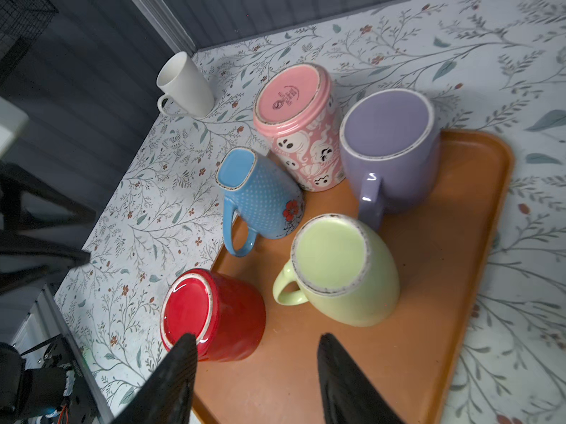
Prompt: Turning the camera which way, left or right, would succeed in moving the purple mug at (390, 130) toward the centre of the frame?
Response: right

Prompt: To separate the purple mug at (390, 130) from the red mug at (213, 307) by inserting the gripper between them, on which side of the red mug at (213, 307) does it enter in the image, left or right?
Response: right

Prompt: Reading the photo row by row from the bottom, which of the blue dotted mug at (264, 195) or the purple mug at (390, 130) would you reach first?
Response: the blue dotted mug

